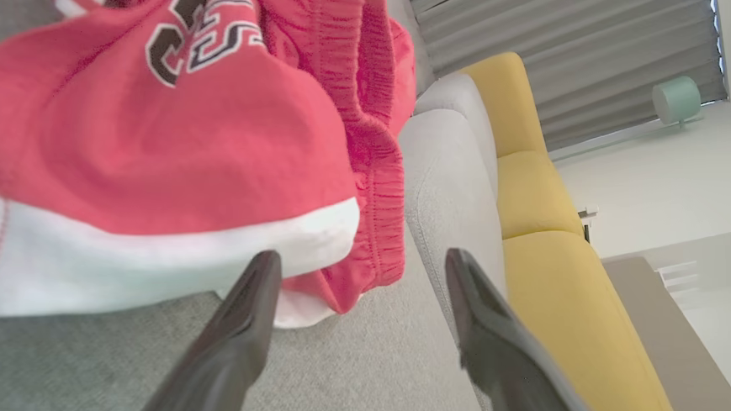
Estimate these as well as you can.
1. So how far is the white hem at (100, 266) from pixel (91, 293)?
Around 0.3 in, point to point.
2. Checking: how far is pixel (681, 100) from pixel (652, 35)?
About 26.8 in, straight-line.
3. Between pixel (91, 293) and pixel (271, 198), how much farther out is the latter?
Looks like 0.8 in.
4. So which is further, pixel (652, 35) or the white hem at (100, 266)?
It would be pixel (652, 35).
5. How much further from the camera does pixel (426, 26) appear to be than pixel (709, 274)?
My estimate is 67.4 in.
